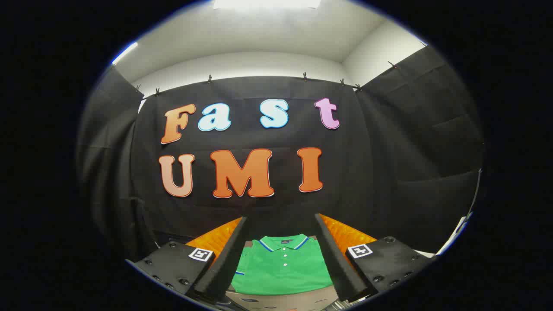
the point at (x=283, y=115) range from camera	93.6 cm
the point at (x=193, y=140) depth value	82.8 cm
camera depth of the point at (x=241, y=177)	83.6 cm
the point at (x=309, y=120) distance from lens	95.4 cm
camera-nearest of the point at (x=331, y=66) and the point at (x=374, y=149)	The point at (x=374, y=149)
the point at (x=326, y=212) depth	87.2 cm
